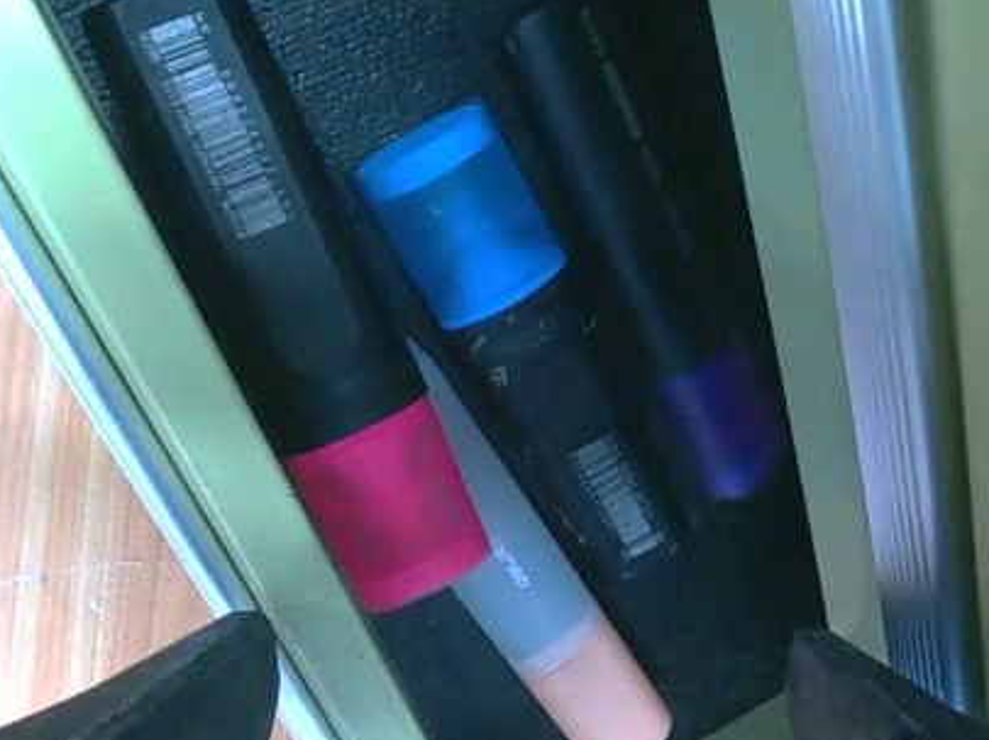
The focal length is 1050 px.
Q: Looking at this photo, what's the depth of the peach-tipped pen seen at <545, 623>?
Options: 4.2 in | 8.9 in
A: 8.9 in
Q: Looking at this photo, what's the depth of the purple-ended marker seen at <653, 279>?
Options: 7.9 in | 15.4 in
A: 7.9 in
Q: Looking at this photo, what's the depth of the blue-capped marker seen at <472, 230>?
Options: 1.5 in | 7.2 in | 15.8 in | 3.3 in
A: 7.2 in
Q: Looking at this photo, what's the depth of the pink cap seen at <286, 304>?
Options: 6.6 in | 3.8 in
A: 6.6 in
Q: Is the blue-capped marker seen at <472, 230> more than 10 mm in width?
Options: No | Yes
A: Yes
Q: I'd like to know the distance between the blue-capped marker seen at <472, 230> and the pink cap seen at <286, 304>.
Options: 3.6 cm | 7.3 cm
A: 3.6 cm
